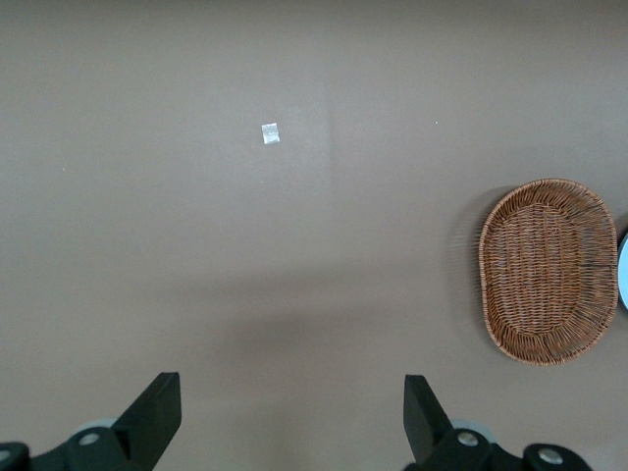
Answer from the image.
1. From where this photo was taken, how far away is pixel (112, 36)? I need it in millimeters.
562 millimeters.
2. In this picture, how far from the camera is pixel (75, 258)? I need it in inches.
23.4 inches.
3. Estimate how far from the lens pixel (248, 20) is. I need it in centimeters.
56.8 centimeters.
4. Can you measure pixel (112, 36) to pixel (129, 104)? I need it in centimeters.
9.9 centimeters.
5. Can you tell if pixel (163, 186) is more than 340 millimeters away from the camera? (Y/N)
Y.
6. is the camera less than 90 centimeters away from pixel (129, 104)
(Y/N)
Y.
